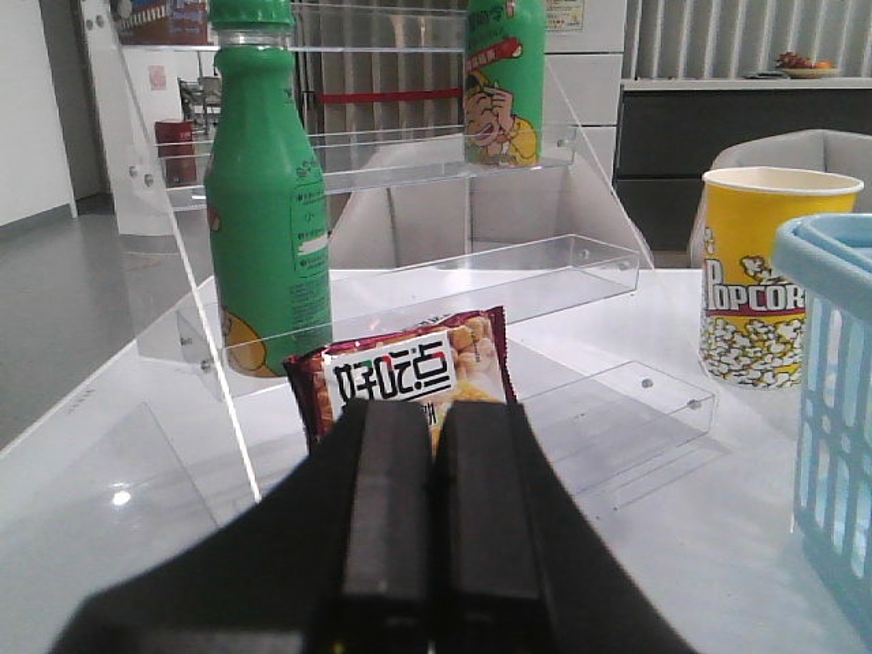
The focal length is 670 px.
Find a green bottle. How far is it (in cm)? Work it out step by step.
Position in the image: (266, 220)
Endpoints: (207, 192), (323, 180)
Size in pixels = √((323 - 207)² + (192 - 180)²) = 117 px
Actual size ≈ 6.2 cm
Depth = focal length × actual size / size in pixels = 670 × 6.2 / 117 = 35.5 cm
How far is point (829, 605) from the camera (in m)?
0.352
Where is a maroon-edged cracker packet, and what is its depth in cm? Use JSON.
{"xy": [410, 375], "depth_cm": 37.4}
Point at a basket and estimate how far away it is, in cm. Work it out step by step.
Position in the image: (831, 395)
Endpoints: (822, 214), (822, 579)
Size in pixels = 579 - 214 = 365 px
Actual size ≈ 20.0 cm
Depth = focal length × actual size / size in pixels = 670 × 20.0 / 365 = 36.7 cm
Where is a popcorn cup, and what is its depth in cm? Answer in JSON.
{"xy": [750, 279], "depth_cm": 55.5}
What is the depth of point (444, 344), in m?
0.389
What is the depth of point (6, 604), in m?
0.357
